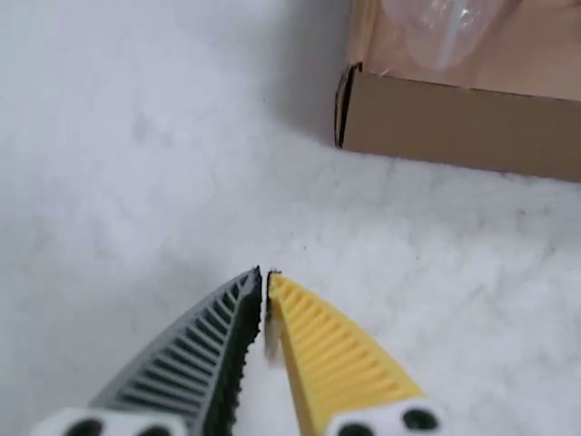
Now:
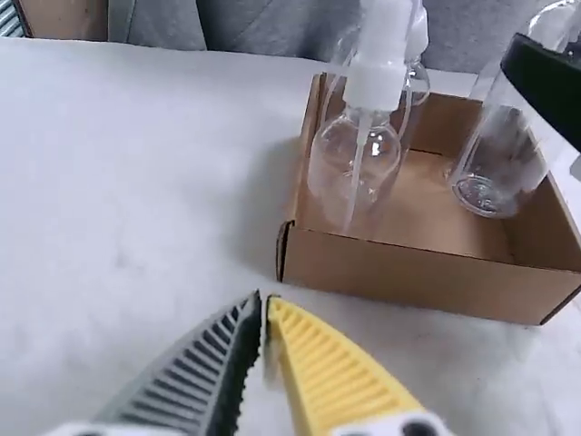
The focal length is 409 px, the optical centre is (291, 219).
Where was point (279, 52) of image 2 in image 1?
out of view
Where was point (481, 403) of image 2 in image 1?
out of view
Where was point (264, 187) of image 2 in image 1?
[315, 22]
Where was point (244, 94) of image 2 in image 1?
out of view
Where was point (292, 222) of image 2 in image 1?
[359, 65]
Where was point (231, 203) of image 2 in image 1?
[272, 47]
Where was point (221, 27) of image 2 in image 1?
out of view
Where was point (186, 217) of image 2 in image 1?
[216, 69]
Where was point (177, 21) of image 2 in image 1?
out of view
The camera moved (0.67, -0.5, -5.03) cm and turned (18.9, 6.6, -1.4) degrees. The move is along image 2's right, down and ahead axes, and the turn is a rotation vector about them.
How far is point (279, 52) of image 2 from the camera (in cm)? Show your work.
In image 1: out of view, so can't triangulate
Depth by eye: about 43.7 cm
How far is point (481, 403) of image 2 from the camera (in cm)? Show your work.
In image 1: out of view, so can't triangulate
Depth by eye: about 19.5 cm
